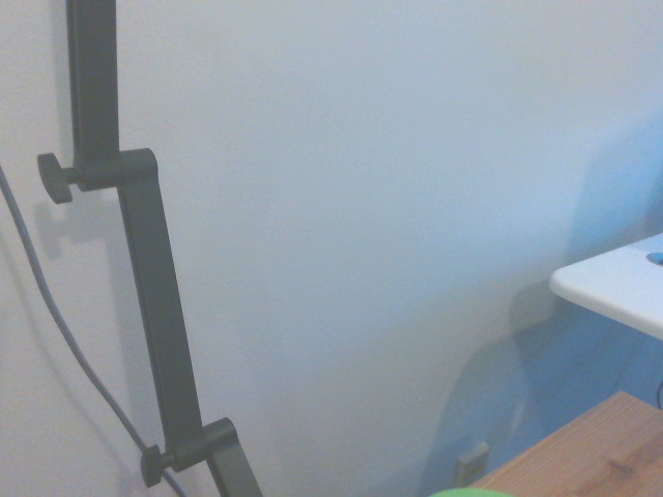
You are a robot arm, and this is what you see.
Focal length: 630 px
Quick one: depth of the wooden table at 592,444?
57.8cm.
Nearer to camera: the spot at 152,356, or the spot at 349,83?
The spot at 152,356.
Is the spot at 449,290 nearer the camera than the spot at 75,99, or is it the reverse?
The spot at 75,99.
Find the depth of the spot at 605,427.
60.5cm.
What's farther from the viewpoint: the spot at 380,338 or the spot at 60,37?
The spot at 380,338.
